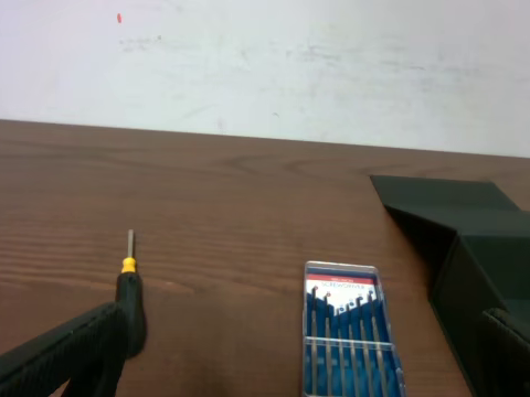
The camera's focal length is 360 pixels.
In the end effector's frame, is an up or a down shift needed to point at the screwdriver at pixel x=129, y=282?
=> down
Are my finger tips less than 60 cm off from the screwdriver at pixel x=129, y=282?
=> yes
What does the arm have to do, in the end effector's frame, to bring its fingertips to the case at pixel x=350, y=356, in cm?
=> 3.4 to the right, 14.9 down, 11.5 forward
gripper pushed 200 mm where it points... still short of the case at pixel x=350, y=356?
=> no
